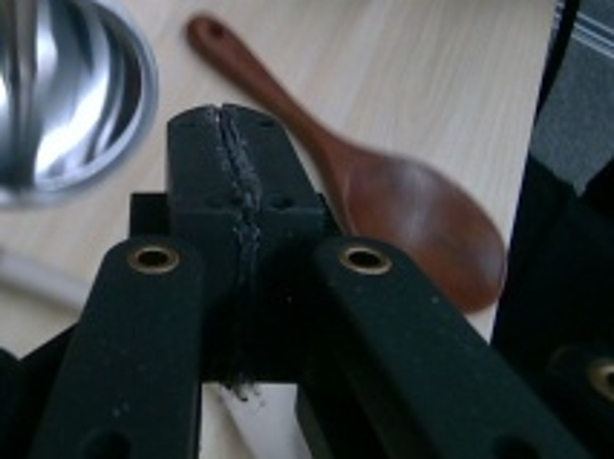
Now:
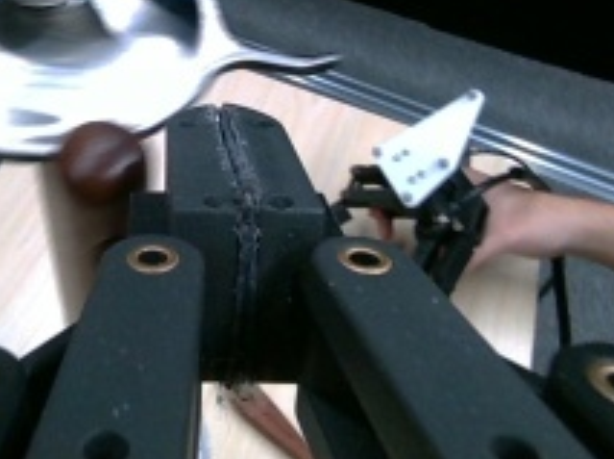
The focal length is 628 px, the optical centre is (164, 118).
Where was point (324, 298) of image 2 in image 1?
on the gripper
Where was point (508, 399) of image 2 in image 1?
on the gripper
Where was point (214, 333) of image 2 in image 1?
on the gripper
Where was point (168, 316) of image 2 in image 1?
on the gripper
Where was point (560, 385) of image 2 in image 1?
on the gripper
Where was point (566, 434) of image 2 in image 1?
on the gripper
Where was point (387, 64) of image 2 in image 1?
out of view
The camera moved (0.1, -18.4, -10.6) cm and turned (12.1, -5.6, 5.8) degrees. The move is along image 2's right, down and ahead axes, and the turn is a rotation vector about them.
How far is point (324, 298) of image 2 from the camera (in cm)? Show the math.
Same point in image 1: it moves with the camera, so can't triangulate
Estimated depth: about 6.8 cm
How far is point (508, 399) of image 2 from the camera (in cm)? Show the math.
Same point in image 1: it moves with the camera, so can't triangulate
Estimated depth: about 5.1 cm
